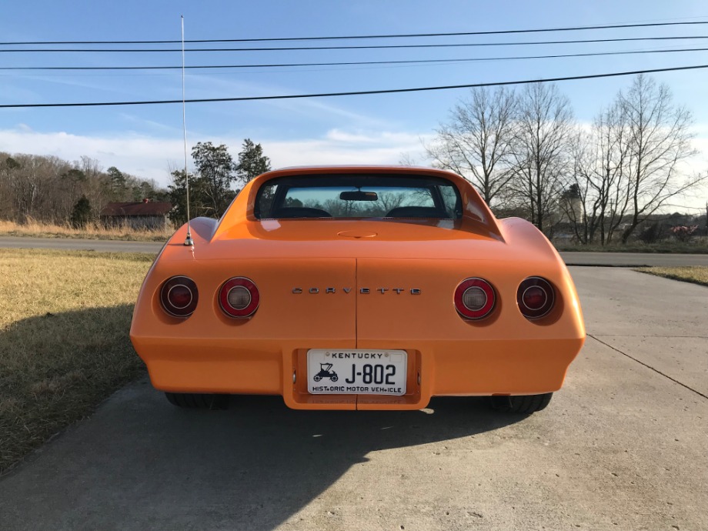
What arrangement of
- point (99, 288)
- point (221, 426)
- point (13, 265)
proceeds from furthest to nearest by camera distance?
point (13, 265) → point (99, 288) → point (221, 426)

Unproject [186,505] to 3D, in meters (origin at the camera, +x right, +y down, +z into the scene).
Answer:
(-0.66, 0.94, 1.81)

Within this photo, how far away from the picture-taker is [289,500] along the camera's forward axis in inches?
73.0

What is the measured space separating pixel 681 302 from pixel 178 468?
6996mm

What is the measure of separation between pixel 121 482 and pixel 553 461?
194cm

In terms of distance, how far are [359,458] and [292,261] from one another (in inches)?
40.3

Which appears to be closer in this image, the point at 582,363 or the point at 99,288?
the point at 582,363

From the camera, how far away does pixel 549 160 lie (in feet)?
106

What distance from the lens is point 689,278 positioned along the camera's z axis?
352 inches

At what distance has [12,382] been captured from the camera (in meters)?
2.95

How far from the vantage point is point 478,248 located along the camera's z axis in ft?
6.75

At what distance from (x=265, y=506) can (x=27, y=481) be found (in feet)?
3.44

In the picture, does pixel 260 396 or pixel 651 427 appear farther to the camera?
pixel 260 396

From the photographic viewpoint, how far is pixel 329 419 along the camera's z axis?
2646 millimetres

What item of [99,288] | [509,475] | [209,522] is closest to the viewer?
[209,522]

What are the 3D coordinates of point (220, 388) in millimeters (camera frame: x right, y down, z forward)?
(-560, 515, 1939)

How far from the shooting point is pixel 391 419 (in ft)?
8.71

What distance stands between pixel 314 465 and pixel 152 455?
787mm

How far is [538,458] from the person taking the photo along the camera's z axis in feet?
7.23

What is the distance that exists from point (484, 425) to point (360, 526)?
1.13 m

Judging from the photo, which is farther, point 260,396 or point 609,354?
point 609,354

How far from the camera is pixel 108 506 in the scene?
180 cm

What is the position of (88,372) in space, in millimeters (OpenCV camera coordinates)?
(-1835, 738, 3199)
